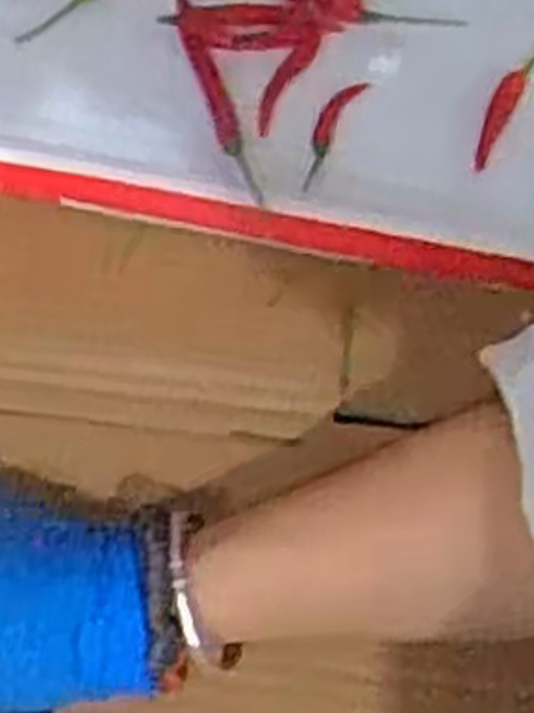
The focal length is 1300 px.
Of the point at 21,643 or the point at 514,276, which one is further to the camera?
the point at 514,276

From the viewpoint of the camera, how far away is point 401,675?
1.635ft

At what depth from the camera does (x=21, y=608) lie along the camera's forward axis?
452 mm

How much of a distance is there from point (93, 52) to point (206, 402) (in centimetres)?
16.8

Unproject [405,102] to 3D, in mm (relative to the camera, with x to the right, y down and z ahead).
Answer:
(62, -113, 576)

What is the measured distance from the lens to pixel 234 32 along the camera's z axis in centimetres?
58.3

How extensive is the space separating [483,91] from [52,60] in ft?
0.64

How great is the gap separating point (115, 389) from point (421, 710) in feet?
0.55

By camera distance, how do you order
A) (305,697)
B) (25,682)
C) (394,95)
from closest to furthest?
(25,682) < (305,697) < (394,95)

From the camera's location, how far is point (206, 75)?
569 millimetres

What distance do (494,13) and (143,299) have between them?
0.22 meters

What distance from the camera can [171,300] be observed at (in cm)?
54.1

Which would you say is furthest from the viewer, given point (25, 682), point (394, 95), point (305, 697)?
point (394, 95)

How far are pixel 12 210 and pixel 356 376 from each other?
0.523 feet

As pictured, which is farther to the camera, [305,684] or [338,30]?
[338,30]

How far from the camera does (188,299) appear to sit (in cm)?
54.1

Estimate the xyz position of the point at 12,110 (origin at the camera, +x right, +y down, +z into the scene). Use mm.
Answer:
(-110, -106, 551)

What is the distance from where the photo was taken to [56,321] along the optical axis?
0.54 meters

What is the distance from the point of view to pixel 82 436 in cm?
53.3

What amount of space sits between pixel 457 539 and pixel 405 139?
0.615 ft

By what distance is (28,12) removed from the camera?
577mm

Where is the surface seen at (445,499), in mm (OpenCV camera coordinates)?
(61, 48, 462)

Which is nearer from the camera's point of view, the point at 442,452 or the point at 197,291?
the point at 442,452
